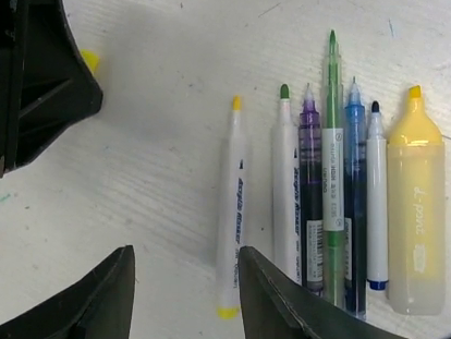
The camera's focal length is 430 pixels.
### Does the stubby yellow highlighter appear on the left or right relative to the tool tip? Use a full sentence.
Measured against the claw, the stubby yellow highlighter lies right.

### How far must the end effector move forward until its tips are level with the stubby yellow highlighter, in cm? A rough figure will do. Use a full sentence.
Looking down the gripper's axis, the fingertips are behind the stubby yellow highlighter by 3 centimeters.

